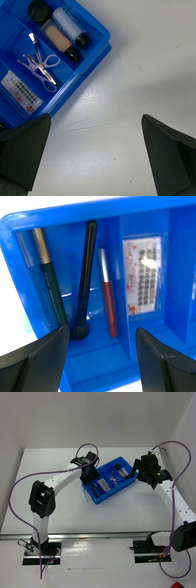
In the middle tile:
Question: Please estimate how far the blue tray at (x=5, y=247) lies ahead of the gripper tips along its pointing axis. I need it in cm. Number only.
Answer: 2.5

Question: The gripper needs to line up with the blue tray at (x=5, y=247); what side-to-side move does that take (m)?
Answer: left by 0.062

